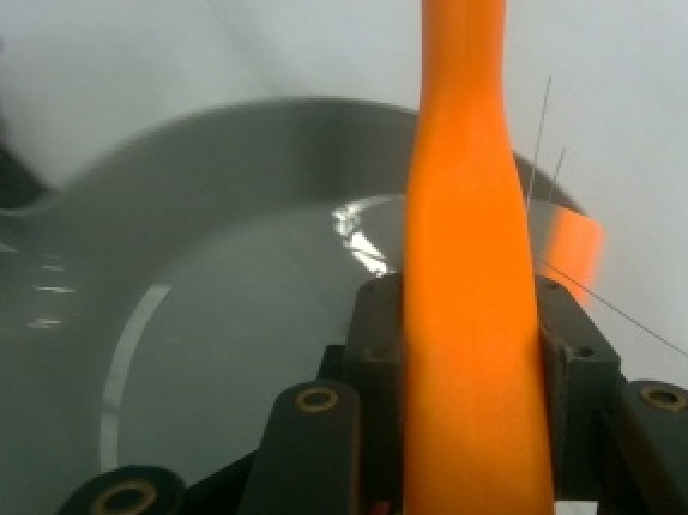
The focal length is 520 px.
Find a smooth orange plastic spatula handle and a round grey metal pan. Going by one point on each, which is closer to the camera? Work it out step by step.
Smooth orange plastic spatula handle: at (478, 444), depth ≈ 7.6 cm
Round grey metal pan: at (157, 295), depth ≈ 17.6 cm
Depths: 7.6 < 17.6
Closer: smooth orange plastic spatula handle
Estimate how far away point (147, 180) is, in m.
0.161
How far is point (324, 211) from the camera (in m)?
0.186
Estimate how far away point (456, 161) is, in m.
0.097
